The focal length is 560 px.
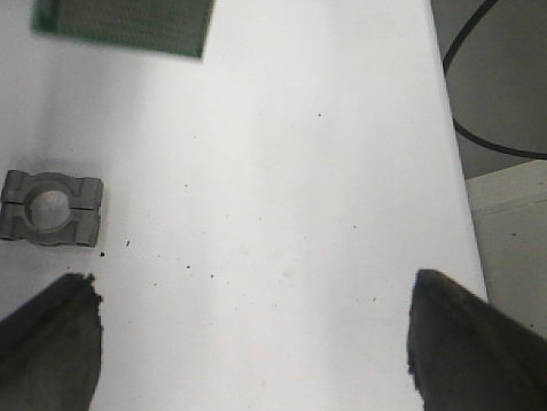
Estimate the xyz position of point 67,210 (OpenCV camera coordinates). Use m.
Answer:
(-0.115, 0.003, 0.310)

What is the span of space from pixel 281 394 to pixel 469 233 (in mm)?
138

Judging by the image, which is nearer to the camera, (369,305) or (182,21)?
(182,21)

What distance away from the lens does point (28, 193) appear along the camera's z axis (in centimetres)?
30.4

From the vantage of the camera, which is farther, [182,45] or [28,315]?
[182,45]

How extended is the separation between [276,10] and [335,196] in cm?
13.1

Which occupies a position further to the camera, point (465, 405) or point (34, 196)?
point (34, 196)

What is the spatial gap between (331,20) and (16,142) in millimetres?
211

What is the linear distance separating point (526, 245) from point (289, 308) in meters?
0.475

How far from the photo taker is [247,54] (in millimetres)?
353

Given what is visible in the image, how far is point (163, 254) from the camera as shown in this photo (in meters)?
0.312

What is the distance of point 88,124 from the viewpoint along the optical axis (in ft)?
1.088

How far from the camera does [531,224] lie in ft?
2.262

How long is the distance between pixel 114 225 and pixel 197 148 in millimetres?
66

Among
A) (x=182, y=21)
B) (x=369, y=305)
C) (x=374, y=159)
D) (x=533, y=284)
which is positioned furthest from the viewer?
(x=533, y=284)

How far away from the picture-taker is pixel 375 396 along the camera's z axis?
0.299m

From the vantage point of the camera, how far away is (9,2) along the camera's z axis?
1.153 ft

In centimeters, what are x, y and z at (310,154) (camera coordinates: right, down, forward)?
(2.2, -3.1, 33.6)

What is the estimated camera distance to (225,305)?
30.7cm

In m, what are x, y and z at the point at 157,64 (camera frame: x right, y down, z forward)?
(-0.073, -0.088, 0.347)

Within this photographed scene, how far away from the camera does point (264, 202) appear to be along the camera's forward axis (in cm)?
32.5

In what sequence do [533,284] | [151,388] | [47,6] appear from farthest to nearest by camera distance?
[533,284] → [151,388] → [47,6]

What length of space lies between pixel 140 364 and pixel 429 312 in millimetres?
219
